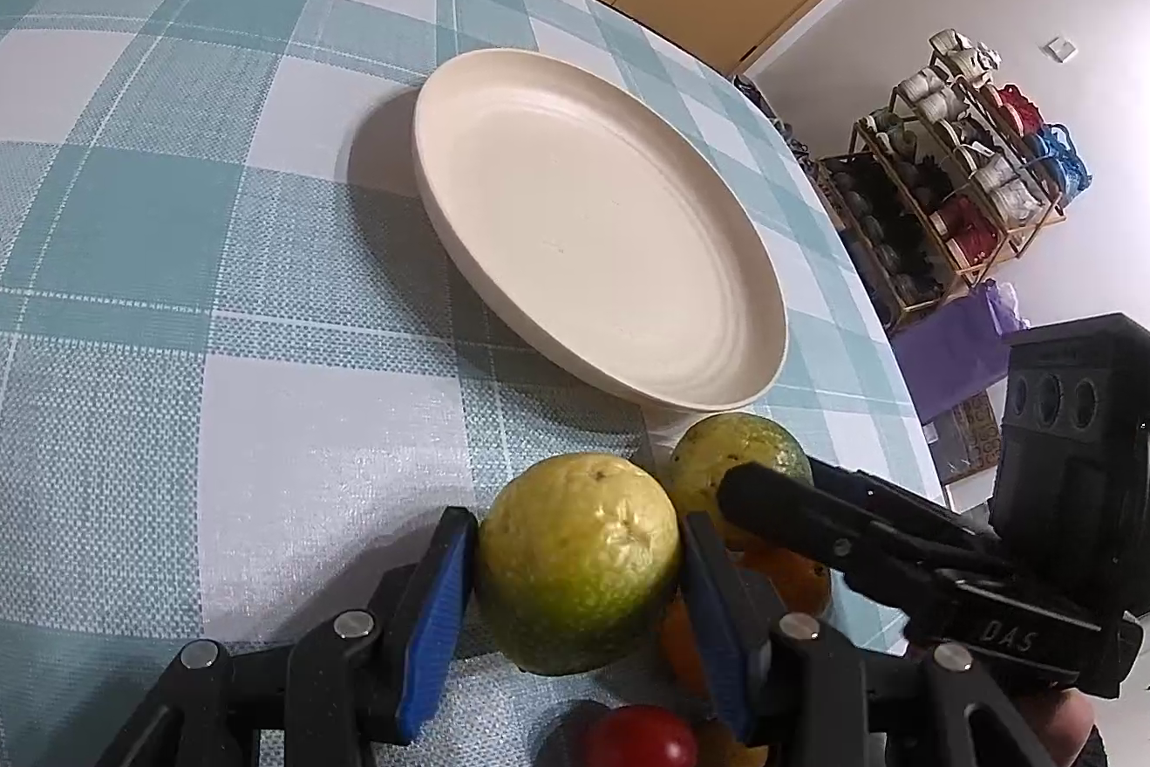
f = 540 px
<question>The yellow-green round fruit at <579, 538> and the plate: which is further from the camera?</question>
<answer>The plate</answer>
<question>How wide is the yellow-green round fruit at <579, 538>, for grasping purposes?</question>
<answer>About 4.3 centimeters</answer>
